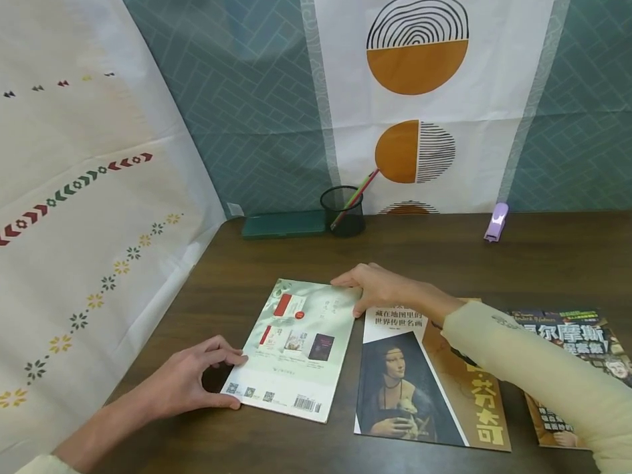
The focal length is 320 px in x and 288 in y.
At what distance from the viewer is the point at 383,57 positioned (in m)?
0.488

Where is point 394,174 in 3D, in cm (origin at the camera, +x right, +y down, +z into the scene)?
(16.0, -14.1, 63.0)

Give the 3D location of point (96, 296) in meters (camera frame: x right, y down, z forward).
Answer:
(-0.347, 0.106, 0.538)

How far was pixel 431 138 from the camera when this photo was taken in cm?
56.4

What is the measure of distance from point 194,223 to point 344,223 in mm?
341

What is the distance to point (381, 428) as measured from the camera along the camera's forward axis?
404 mm

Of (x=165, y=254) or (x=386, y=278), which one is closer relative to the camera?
(x=386, y=278)

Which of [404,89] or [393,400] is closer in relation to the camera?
[393,400]

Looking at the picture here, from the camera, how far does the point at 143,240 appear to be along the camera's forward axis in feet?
2.127

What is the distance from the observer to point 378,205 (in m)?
0.709

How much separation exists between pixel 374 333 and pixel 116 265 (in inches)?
18.28

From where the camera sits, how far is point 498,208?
58.2 centimetres

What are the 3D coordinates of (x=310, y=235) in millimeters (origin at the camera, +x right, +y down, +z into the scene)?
(-10, -5, 713)

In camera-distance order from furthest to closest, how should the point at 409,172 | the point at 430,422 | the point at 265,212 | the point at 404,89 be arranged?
1. the point at 265,212
2. the point at 409,172
3. the point at 404,89
4. the point at 430,422

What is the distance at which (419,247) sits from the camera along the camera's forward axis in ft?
2.091

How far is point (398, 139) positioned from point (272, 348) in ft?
1.533

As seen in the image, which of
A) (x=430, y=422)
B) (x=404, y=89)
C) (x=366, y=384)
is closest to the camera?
(x=430, y=422)

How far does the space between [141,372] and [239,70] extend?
55.9cm

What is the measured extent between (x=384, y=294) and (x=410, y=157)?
1.035ft

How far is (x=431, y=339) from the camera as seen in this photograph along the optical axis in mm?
475

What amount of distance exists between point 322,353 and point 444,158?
45.3 cm

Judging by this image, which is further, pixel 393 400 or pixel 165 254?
pixel 165 254

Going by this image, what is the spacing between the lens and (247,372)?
502mm
